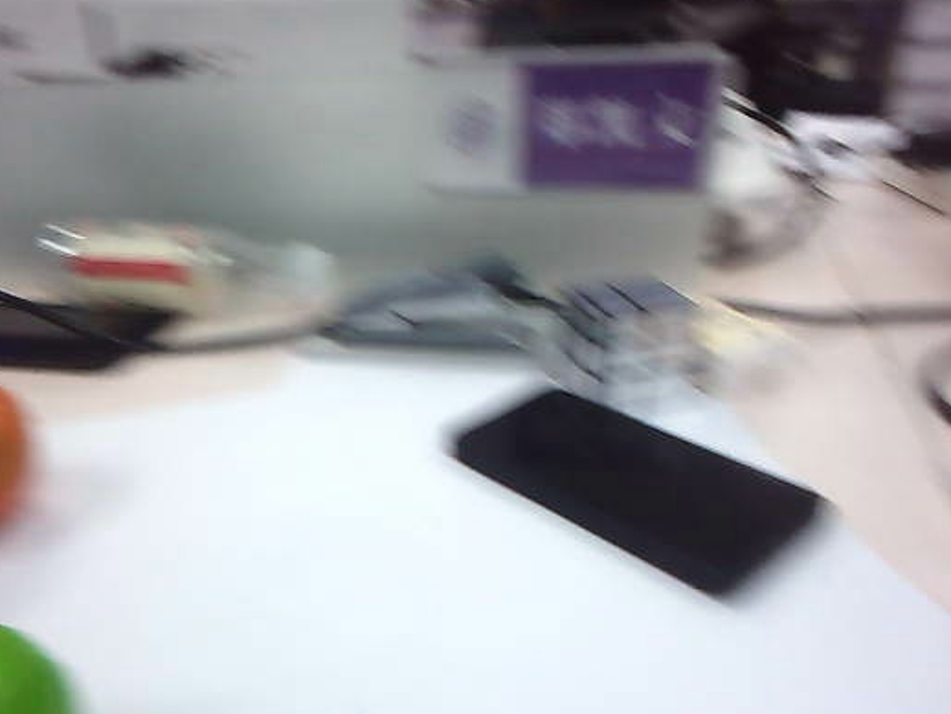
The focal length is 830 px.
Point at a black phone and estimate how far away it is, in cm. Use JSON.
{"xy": [689, 509], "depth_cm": 35.9}
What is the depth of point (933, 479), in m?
0.385
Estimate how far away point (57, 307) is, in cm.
62.9
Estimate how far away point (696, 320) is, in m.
0.434
